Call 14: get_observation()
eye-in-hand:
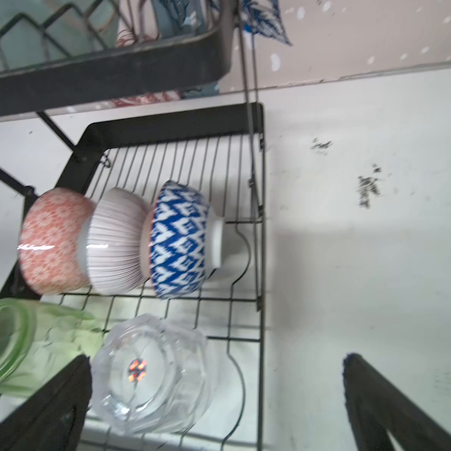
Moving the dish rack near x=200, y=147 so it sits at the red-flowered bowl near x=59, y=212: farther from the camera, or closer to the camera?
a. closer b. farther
a.

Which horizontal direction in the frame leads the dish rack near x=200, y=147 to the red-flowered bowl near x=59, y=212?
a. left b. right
a.

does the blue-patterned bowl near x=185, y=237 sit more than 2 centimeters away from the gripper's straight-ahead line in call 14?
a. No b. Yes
b.

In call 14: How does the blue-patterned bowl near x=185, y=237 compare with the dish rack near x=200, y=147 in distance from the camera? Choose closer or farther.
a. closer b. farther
a.

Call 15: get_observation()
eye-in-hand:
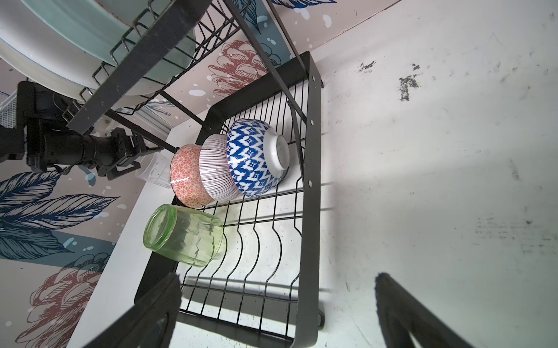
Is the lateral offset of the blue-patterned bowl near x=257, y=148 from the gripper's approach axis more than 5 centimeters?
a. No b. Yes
a.

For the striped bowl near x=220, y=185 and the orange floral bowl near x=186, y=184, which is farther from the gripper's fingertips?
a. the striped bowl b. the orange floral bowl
b.

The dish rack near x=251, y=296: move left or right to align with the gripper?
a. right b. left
a.

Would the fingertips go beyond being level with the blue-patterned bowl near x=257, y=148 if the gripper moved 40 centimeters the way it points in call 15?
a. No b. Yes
b.

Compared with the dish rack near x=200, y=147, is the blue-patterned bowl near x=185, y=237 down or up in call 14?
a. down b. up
a.

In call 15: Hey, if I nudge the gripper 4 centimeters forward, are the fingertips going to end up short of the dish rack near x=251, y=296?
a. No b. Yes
b.

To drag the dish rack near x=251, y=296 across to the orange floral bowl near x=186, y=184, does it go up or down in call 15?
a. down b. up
b.

